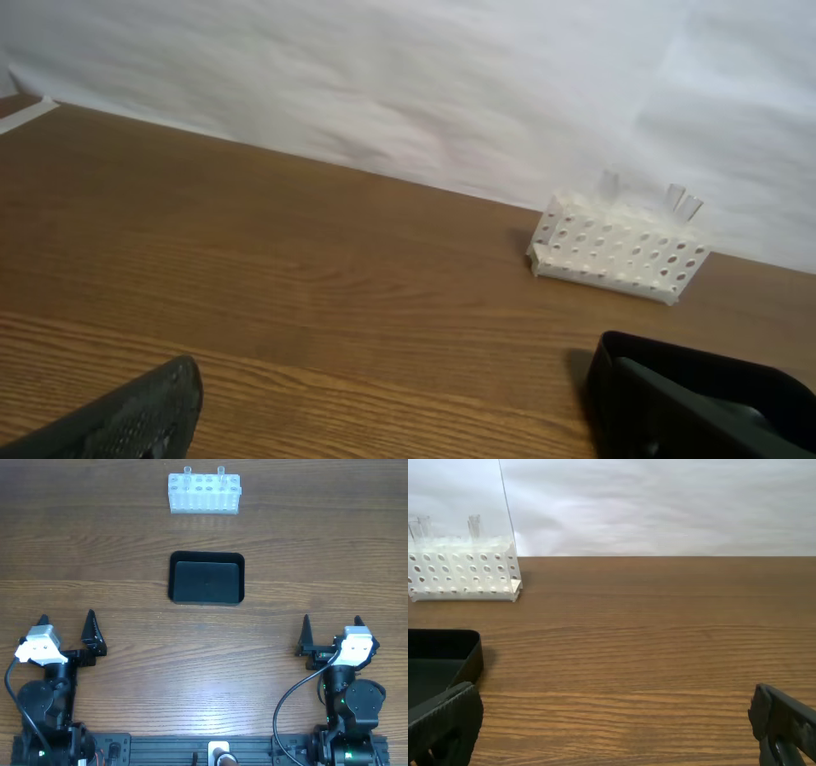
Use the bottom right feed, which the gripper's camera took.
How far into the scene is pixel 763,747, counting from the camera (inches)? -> around 3.4 inches
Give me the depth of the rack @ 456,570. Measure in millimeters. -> around 440 millimeters
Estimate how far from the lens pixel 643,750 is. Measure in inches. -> around 10.0 inches
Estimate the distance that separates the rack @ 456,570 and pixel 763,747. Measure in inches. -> around 18.6 inches
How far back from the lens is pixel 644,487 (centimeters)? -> around 54.3 centimeters
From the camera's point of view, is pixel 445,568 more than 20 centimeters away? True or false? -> true
